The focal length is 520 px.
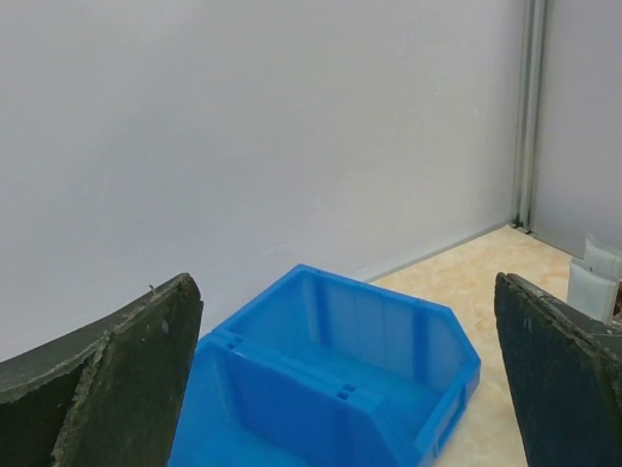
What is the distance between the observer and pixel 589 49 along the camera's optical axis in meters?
0.746

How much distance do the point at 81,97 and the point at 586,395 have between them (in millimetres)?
581

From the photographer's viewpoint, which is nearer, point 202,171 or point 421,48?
point 202,171

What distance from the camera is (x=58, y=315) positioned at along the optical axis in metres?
0.635

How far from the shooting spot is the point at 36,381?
79 mm

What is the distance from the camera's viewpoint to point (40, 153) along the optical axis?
1.844 feet

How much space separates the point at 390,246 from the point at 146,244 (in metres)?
0.384

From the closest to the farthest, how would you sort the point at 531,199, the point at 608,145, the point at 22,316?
1. the point at 22,316
2. the point at 608,145
3. the point at 531,199

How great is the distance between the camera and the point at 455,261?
32.48 inches

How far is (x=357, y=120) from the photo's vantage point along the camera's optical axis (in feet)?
2.387

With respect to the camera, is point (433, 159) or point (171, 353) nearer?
point (171, 353)

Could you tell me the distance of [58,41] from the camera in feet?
1.748

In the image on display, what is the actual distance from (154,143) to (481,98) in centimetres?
51.8

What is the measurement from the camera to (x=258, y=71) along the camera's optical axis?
0.637 meters

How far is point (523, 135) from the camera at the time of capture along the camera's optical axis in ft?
2.889

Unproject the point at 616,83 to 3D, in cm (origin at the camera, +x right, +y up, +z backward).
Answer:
(45.2, 22.2, -72.4)

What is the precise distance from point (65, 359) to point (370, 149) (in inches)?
27.33

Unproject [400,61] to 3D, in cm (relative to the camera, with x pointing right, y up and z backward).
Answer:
(12.8, 24.5, -72.4)

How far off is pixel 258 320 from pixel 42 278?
25.2 centimetres

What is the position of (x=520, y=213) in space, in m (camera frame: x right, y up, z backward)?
(0.396, 0.037, -0.945)

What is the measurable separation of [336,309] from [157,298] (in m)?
0.516

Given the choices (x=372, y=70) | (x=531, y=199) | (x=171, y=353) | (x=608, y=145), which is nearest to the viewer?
(x=171, y=353)

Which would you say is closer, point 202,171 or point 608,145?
point 202,171
